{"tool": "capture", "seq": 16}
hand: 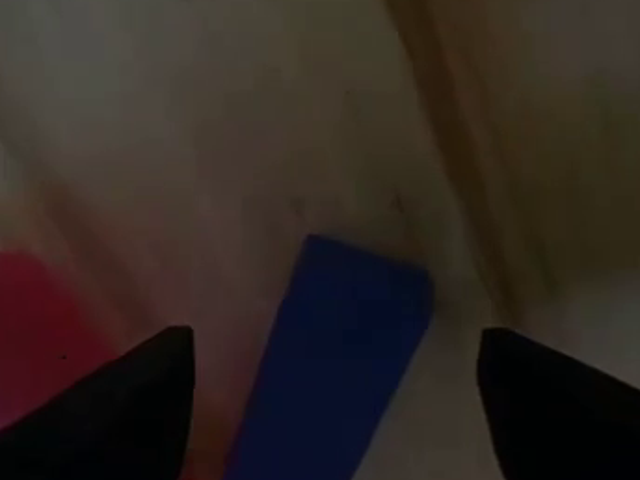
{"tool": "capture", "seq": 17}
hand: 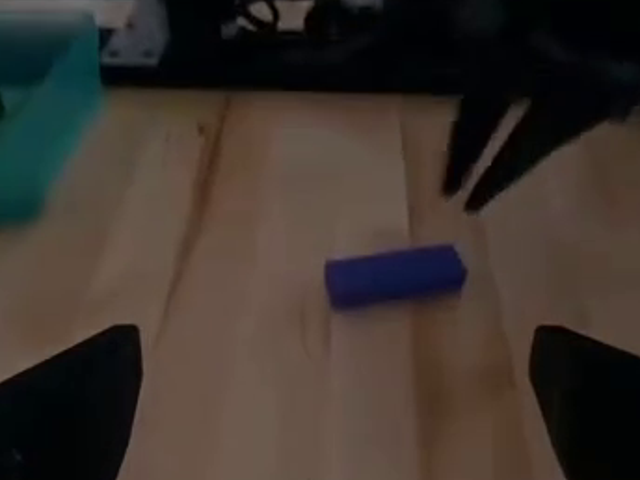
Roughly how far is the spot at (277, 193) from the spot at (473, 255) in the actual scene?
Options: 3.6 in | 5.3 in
5.3 in
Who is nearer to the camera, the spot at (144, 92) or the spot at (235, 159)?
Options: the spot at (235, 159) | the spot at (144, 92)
the spot at (235, 159)
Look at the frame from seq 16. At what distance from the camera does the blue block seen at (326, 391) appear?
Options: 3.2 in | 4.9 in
4.9 in
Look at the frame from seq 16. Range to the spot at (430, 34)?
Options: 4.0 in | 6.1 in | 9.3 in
4.0 in
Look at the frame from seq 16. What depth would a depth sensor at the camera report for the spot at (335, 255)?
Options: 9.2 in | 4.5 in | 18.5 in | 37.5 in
4.5 in
